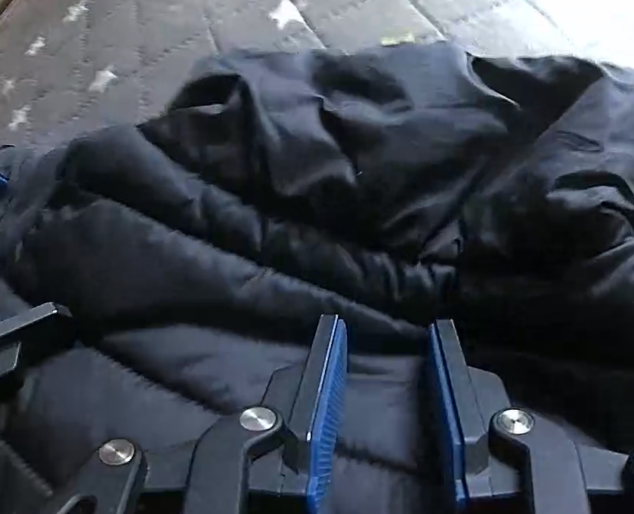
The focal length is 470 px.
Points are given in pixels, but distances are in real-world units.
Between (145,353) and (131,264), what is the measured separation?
28mm

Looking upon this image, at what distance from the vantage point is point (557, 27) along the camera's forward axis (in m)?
0.191

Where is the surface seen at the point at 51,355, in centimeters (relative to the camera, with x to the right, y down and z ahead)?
(-9.1, 3.5, 13.6)

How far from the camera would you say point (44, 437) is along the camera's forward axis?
12.3 centimetres

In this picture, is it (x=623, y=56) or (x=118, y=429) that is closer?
(x=118, y=429)

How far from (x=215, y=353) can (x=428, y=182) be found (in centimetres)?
7.8

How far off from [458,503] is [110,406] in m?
0.104

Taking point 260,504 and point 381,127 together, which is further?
point 381,127

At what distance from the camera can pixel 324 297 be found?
12.8 cm

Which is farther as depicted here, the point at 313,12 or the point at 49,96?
the point at 49,96

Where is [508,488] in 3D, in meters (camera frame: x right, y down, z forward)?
(0.029, 0.039, 0.064)

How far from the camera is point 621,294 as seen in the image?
0.094 m

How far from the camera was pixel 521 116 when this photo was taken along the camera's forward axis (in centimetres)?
12.2

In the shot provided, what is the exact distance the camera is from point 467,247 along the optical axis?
11.5cm

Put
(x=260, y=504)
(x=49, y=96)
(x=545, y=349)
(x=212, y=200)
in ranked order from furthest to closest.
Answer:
1. (x=49, y=96)
2. (x=212, y=200)
3. (x=545, y=349)
4. (x=260, y=504)

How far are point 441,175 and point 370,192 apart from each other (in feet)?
0.067

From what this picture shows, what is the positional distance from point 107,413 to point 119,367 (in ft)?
0.051

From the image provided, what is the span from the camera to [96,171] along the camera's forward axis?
0.506 ft

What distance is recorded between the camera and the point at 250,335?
13.3cm

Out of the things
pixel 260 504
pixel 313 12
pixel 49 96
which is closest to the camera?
pixel 260 504

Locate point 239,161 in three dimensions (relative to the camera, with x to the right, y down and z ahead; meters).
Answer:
(-0.024, -0.029, 0.141)

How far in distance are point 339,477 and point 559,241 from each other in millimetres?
78

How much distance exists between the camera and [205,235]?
142 millimetres
